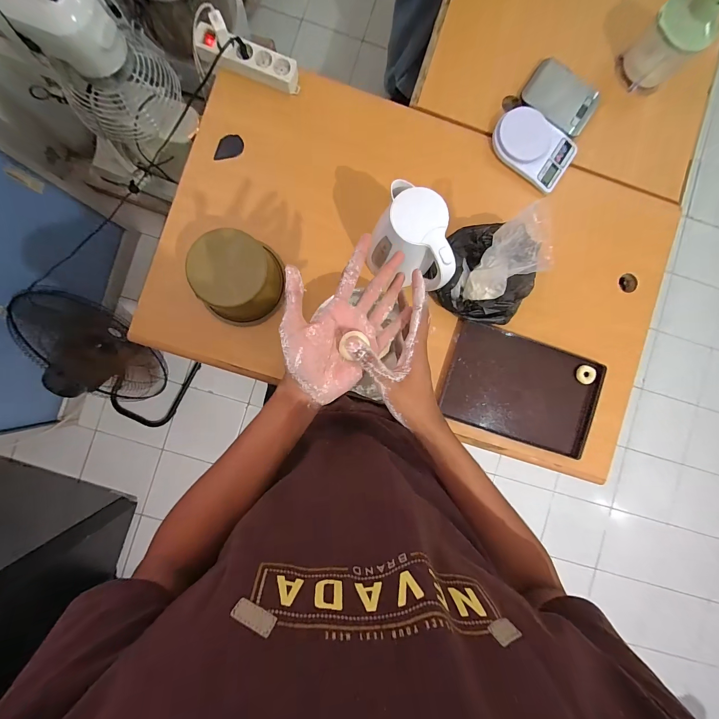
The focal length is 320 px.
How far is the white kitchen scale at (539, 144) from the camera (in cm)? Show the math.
Opposite edges: (497, 120), (565, 171)
True size ≈ 20.3 cm
Apparent size = √((565 − 497)² + (171 − 120)²) = 85 px
Distance = focal length × true size ÷ apparent size = 320 × 20.3 ÷ 85 = 76.4 cm
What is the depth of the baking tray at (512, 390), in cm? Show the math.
Opposite edges: (447, 356), (596, 406)
True size ≈ 38.5 cm
Apparent size = √((596 − 447)² + (406 − 356)²) = 157 px
Distance = focal length × true size ÷ apparent size = 320 × 38.5 ÷ 157 = 78.5 cm
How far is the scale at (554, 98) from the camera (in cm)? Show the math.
Opposite edges: (531, 74), (591, 116)
True size ≈ 17.8 cm
Apparent size = √((591 − 531)² + (116 − 74)²) = 73 px
Distance = focal length × true size ÷ apparent size = 320 × 17.8 ÷ 73 = 78.0 cm
